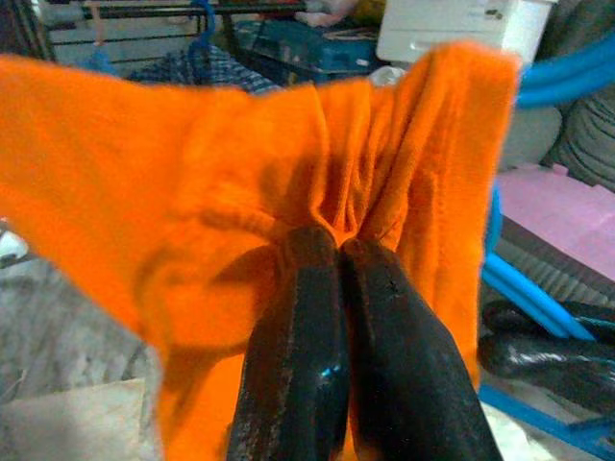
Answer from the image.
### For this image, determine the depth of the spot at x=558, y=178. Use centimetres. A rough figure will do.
about 104 cm

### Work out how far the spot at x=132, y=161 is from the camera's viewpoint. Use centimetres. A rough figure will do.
about 11 cm

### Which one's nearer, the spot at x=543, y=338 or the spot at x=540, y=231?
the spot at x=543, y=338

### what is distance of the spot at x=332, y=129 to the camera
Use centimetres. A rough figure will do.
about 10 cm

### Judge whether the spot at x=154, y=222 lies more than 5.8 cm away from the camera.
yes

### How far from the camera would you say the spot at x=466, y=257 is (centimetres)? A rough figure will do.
about 10 cm

